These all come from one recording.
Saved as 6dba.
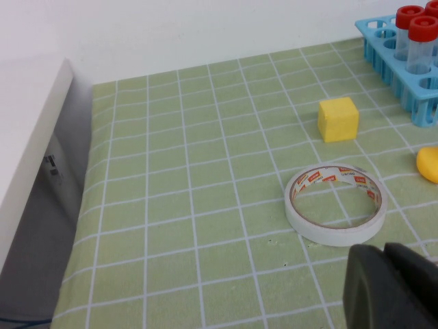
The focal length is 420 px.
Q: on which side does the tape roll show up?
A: right
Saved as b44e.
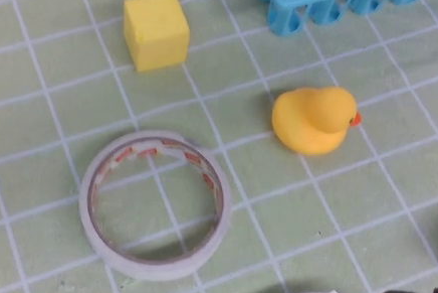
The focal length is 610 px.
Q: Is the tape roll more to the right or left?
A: left
